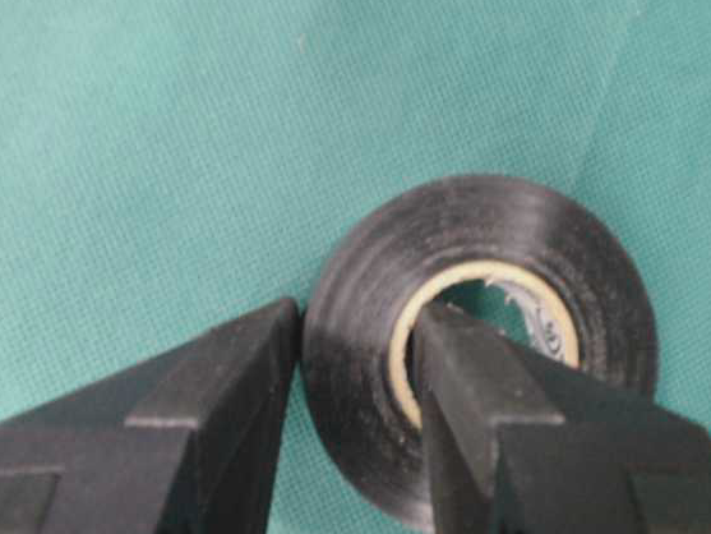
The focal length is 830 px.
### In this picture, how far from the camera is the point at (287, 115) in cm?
In this image, the depth of the point at (287, 115) is roughly 16.7 cm.

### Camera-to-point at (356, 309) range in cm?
The camera depth at the point at (356, 309) is 15.0 cm.

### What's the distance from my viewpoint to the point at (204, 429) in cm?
The distance between the lens and the point at (204, 429) is 9.5 cm.

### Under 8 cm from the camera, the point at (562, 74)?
no

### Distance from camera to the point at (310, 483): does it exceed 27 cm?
no

